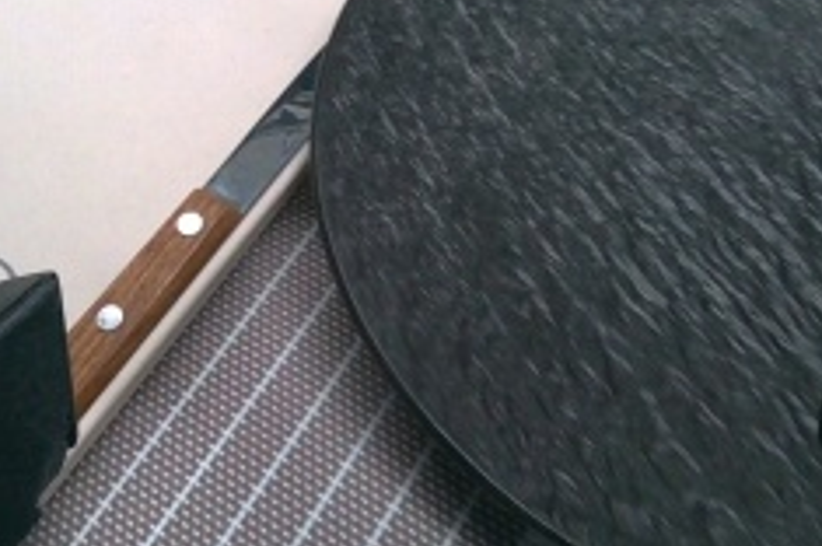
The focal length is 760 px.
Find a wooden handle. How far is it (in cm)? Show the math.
Location: (155, 278)
Opposite edges: (115, 279), (162, 316)
Apparent size = √((162 − 115)² + (316 − 279)²) = 60 px
Actual size ≈ 1.4 cm
Depth = focal length × actual size / apparent size = 760 × 1.4 / 60 = 17.7 cm
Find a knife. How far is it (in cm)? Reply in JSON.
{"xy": [113, 327], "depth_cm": 16.4}
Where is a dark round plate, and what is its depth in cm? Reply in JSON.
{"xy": [722, 61], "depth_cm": 18.5}
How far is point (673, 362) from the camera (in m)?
0.15
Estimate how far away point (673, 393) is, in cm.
14.6
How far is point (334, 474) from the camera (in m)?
0.16
